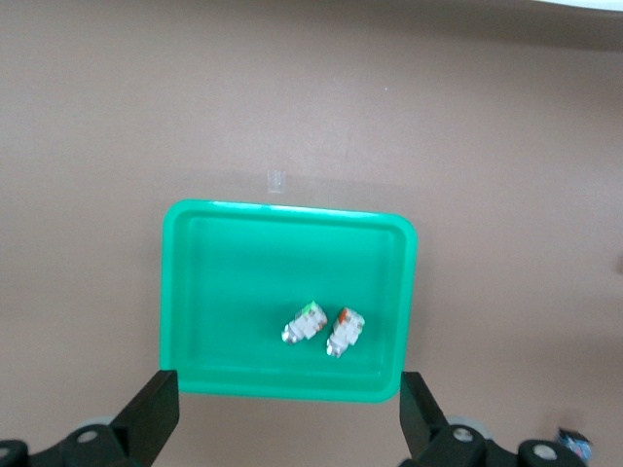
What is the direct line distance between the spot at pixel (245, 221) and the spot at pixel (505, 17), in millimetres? 438mm
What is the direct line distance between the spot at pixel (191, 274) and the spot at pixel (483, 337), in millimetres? 433mm
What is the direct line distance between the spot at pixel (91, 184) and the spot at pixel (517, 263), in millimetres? 604mm
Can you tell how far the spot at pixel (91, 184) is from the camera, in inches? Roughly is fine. 20in
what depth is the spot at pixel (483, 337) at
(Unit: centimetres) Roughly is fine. 55cm
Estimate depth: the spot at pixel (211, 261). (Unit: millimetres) 528mm
